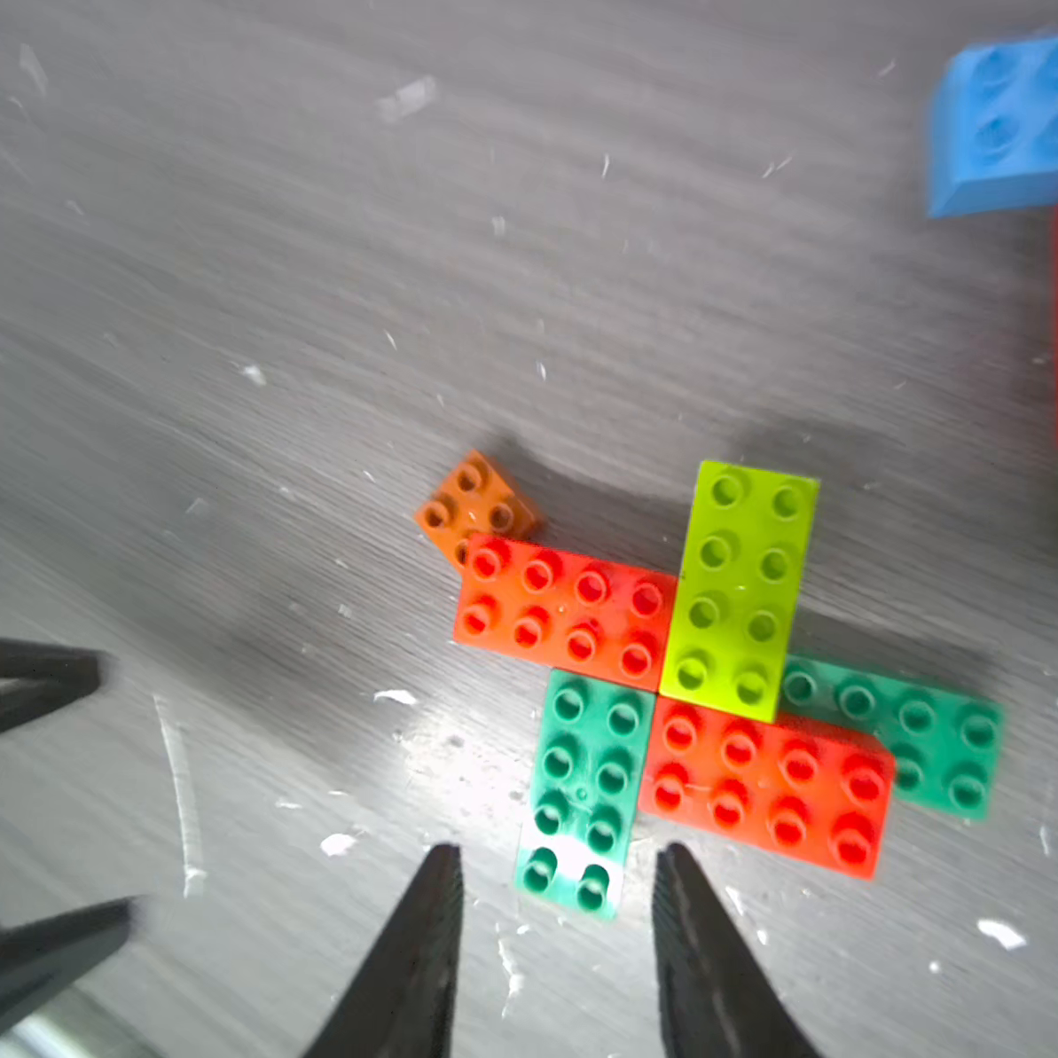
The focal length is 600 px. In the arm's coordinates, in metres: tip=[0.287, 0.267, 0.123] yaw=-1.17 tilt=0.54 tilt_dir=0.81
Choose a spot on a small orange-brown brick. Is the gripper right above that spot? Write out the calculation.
Small orange-brown brick: pixel (472, 505)
Where the gripper would land: (634, 732)
Error right in the picture: about -0.059 m
Error up in the picture: about 0.062 m
Picture right, in the arm's axes = (cos(yaw), sin(yaw)) = (cos(-1.17), sin(-1.17)) = (0.390, -0.921)
Picture up, in the arm's axes = (-sin(yaw), cos(yaw)) = (0.921, 0.390)
Move = error right * picture right + error up * picture up = -0.059 * (0.390, -0.921) + 0.062 * (0.921, 0.390) = (0.034, 0.079) m
Target = tip + move = (0.287, 0.267) + (0.034, 0.079) = (0.321, 0.346) m
Distance to move = sqrt(0.034^2 + 0.079^2) = 0.086 m
Lined up (within 0.02 m)? 0.086 >= 0.02, so no
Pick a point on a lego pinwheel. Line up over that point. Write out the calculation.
Lego pinwheel: pixel (707, 693)
Where the gripper would land: (634, 732)
Error right in the picture: about 0.019 m
Error up in the picture: about 0.012 m
Picture right, in the arm's axes = (cos(yaw), sin(yaw)) = (cos(-1.17), sin(-1.17)) = (0.390, -0.921)
Picture up, in the arm's axes = (-sin(yaw), cos(yaw)) = (0.921, 0.390)
Move = error right * picture right + error up * picture up = 0.019 * (0.390, -0.921) + 0.012 * (0.921, 0.390) = (0.018, -0.013) m
Target = tip + move = (0.287, 0.267) + (0.018, -0.013) = (0.305, 0.254) m
Distance to move = sqrt(0.018^2 + (-0.013)^2) = 0.022 m
Lined up already (within 0.02 m)? 0.022 >= 0.02, so no
